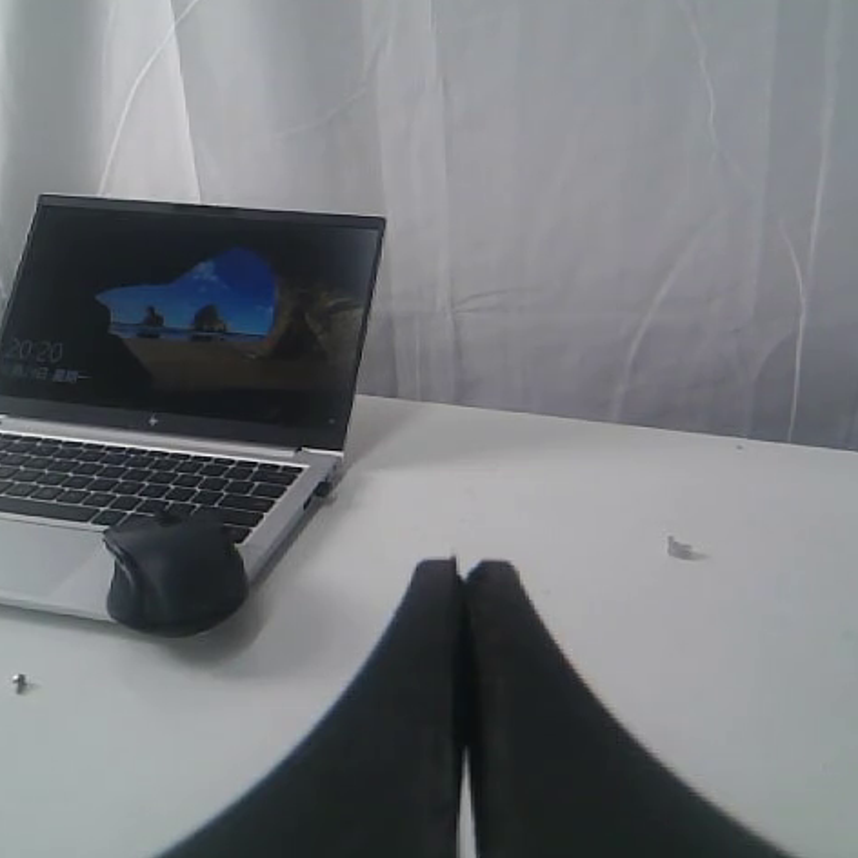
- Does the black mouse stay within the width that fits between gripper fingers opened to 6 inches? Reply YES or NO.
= YES
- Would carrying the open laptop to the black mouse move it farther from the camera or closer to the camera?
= closer
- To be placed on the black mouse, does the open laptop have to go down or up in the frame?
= down
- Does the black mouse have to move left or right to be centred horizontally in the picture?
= right
